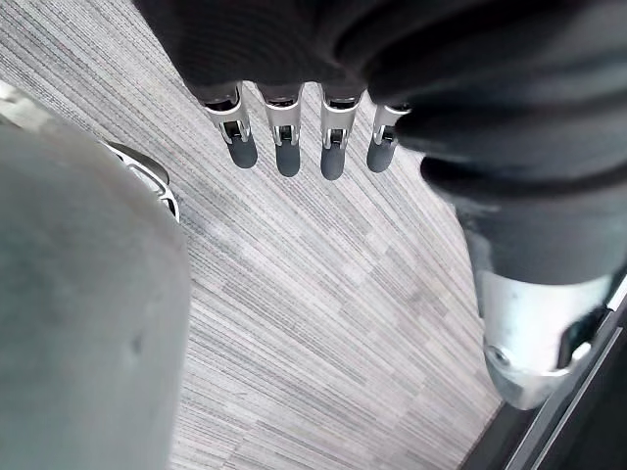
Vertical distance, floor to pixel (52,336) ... 524 mm
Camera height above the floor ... 650 mm
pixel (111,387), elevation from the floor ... 515 mm
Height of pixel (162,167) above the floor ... 0 mm
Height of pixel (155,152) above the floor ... 0 mm
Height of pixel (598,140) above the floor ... 621 mm
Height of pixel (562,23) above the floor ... 622 mm
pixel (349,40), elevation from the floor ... 591 mm
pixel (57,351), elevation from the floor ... 525 mm
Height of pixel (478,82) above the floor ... 611 mm
